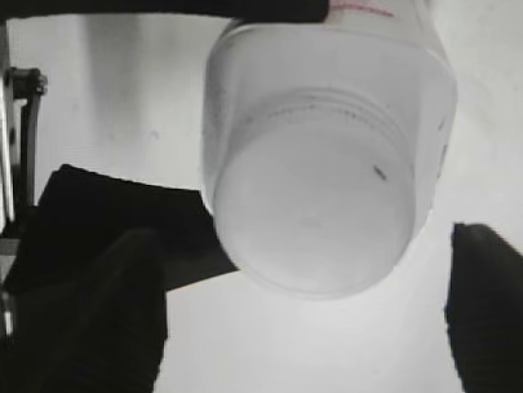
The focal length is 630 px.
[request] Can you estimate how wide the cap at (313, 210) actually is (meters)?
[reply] 0.038m.
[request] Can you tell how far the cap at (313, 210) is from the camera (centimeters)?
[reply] 11.9cm.
